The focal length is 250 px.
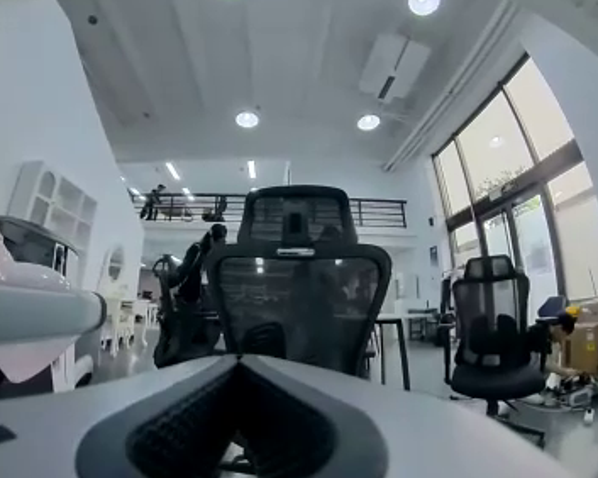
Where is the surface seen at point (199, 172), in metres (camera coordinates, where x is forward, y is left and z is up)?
(6.533, 2.706, 1.866)

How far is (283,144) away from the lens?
6.423 metres

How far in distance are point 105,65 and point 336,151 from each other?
240.05 inches

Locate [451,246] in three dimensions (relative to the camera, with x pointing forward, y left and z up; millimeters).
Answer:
(5567, -3399, -180)

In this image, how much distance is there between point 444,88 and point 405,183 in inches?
106.05

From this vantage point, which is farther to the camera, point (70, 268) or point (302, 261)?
point (70, 268)

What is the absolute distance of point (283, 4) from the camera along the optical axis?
139.75 inches

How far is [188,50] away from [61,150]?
12.407 feet

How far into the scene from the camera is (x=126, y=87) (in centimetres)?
465.6

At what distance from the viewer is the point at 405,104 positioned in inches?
216.19

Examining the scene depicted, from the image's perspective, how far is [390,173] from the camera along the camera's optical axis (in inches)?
279.03

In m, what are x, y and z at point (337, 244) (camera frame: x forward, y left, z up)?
(0.676, -0.101, -0.016)

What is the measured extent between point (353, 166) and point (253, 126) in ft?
9.417

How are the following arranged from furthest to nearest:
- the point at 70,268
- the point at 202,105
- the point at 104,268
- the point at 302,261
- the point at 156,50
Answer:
the point at 202,105, the point at 156,50, the point at 104,268, the point at 70,268, the point at 302,261

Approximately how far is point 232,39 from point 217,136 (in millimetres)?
2514

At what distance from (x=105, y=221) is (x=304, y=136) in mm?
5142

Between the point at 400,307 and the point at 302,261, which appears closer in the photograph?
the point at 302,261

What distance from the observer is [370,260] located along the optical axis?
69.2 centimetres

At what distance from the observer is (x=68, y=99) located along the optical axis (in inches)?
74.52

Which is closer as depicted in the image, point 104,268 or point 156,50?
point 104,268

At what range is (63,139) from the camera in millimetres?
1920

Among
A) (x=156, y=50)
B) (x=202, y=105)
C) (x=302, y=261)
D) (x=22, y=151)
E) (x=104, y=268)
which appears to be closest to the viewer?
(x=302, y=261)

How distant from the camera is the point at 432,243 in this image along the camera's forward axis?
5.811 metres
